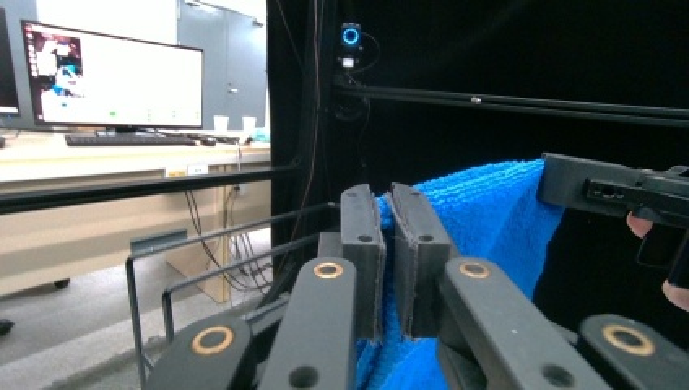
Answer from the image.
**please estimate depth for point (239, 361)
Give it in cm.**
Approximately 5.2 cm

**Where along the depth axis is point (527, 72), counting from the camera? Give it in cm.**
Approximately 97.6 cm

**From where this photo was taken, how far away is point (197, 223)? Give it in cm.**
Approximately 146.0 cm

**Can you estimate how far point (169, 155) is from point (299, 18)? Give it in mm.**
Approximately 695 mm

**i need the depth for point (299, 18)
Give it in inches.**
Approximately 49.8 in

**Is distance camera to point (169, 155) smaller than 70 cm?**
Nope

